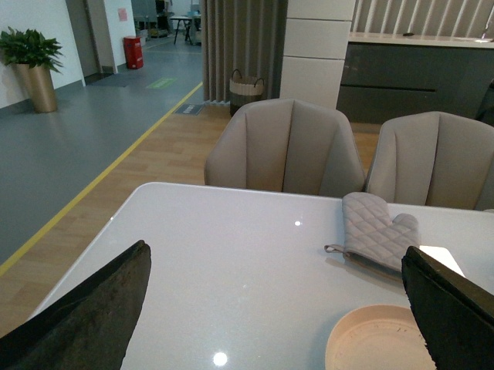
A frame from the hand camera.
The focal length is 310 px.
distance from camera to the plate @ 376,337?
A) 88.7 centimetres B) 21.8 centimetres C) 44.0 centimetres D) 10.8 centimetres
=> C)
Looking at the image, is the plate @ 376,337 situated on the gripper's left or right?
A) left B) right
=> B)
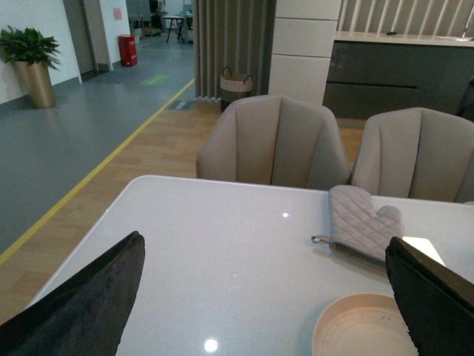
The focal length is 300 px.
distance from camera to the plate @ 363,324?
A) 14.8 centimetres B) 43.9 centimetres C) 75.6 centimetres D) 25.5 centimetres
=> B)
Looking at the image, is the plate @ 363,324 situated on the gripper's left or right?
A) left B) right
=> B)
